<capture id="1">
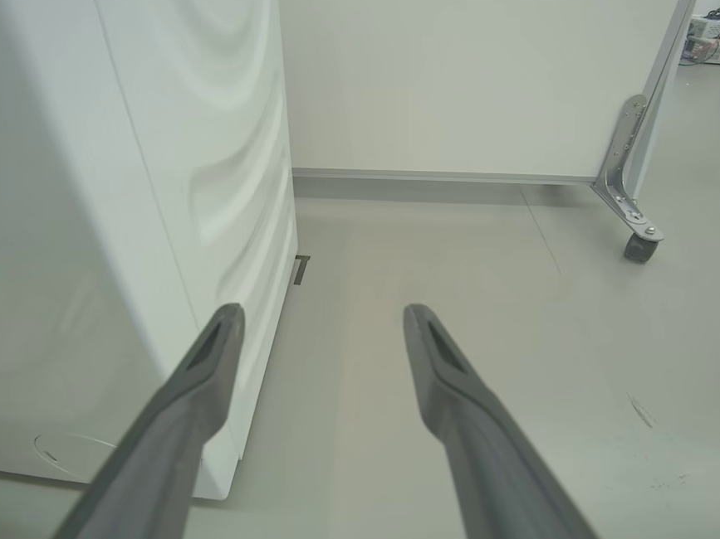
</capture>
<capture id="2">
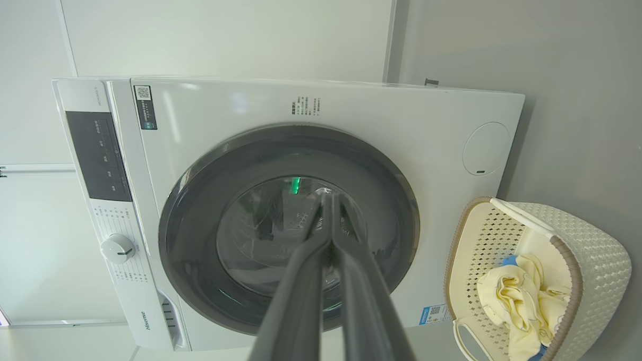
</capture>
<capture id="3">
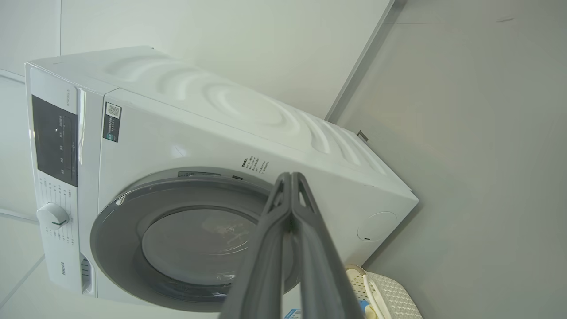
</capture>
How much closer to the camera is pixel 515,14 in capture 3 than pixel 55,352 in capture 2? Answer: 747 mm
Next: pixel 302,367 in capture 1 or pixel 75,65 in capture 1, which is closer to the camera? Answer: pixel 75,65 in capture 1
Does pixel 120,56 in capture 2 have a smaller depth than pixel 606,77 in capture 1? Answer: no
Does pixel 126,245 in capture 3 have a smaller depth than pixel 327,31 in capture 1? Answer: yes
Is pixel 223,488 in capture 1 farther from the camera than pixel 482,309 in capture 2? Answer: no
